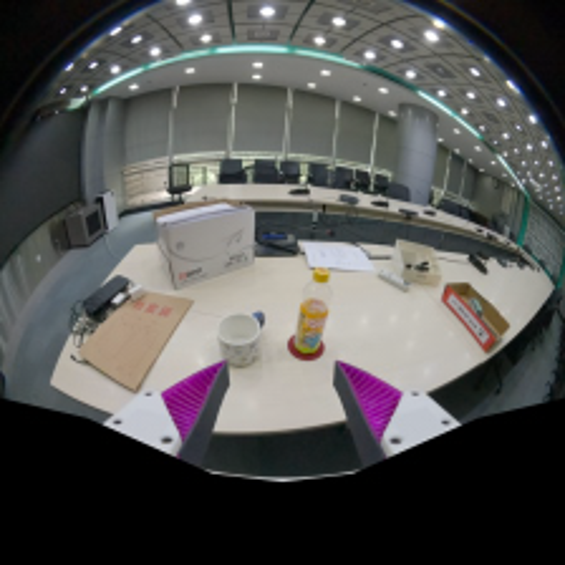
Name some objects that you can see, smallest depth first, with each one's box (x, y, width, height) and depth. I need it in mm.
- orange juice bottle: [295, 267, 38, 86], 419 mm
- brown paper envelope: [81, 293, 113, 98], 440 mm
- white mug: [217, 313, 48, 55], 510 mm
- white cardboard box: [156, 204, 99, 86], 638 mm
- white paper sheet: [303, 242, 73, 30], 943 mm
- black office chair: [439, 199, 20, 18], 3160 mm
- black office chair: [386, 182, 25, 20], 3264 mm
- black office chair: [166, 164, 26, 38], 3733 mm
- black office chair: [219, 159, 28, 25], 4306 mm
- black office chair: [252, 159, 30, 25], 4530 mm
- black office chair: [280, 161, 20, 23], 4917 mm
- black office chair: [308, 164, 20, 23], 4945 mm
- black office chair: [333, 166, 20, 23], 5160 mm
- black office chair: [356, 169, 15, 23], 5506 mm
- black office chair: [373, 174, 15, 20], 5816 mm

